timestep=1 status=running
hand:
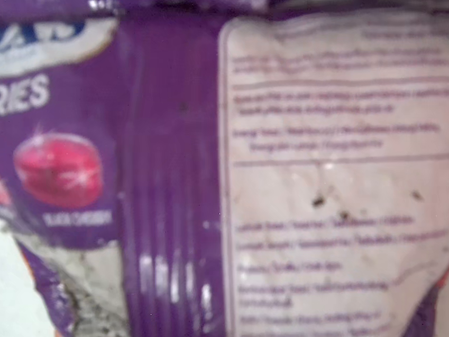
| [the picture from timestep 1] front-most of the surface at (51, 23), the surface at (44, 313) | The surface at (51, 23). |
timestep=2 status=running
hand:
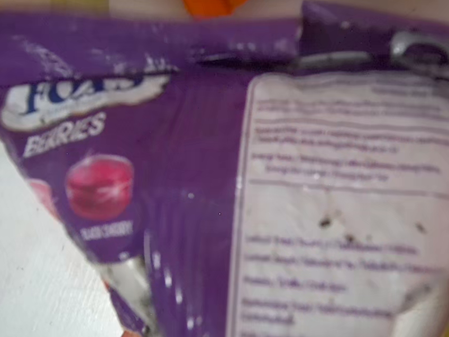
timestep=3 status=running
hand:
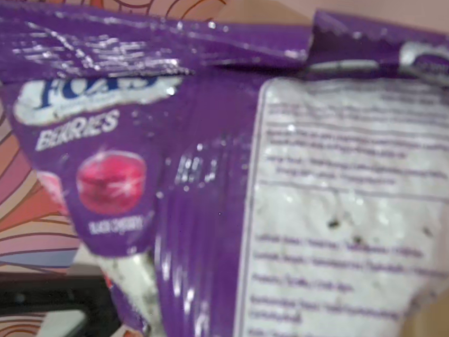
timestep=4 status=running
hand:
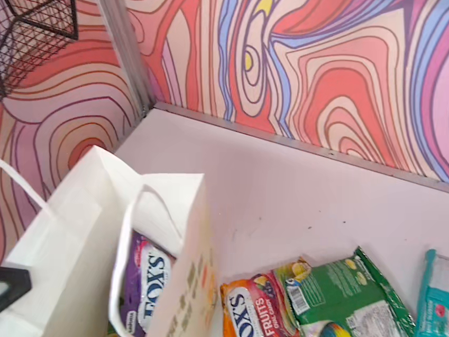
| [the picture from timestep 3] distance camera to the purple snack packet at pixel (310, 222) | 2 in. |
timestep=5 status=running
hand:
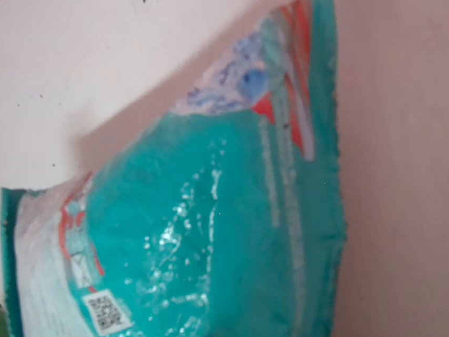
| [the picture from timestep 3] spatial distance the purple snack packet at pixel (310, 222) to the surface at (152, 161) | 1 in. |
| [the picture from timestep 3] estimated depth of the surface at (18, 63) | 3 in. |
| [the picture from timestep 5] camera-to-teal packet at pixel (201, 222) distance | 3 in. |
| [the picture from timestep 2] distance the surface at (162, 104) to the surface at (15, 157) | 1 in. |
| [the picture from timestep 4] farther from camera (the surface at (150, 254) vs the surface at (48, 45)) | The surface at (48, 45). |
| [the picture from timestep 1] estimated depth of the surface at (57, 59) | 2 in. |
